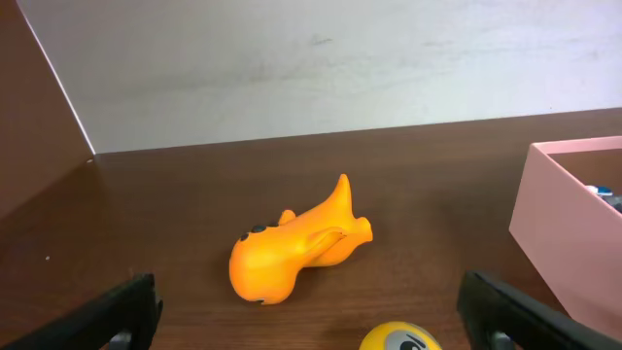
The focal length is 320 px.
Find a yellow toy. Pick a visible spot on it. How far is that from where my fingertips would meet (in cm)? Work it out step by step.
Where the fingertips would meet: pixel (309, 287), depth ≈ 9.5 cm
Yellow toy: pixel (314, 239), depth ≈ 28.2 cm
Forward = object depth - fingertip depth = 28.2 - 9.5 = 18.7 cm
Right of the fingertips ≈ 0.3 cm
Down from the fingertips ≈ 2.3 cm
Distance = √(forward² + right² + down²) = √(18.7² + 0.3² + 2.3²) = 18.8 cm
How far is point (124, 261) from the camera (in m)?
0.370
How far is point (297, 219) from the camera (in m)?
0.303
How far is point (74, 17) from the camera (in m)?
0.547
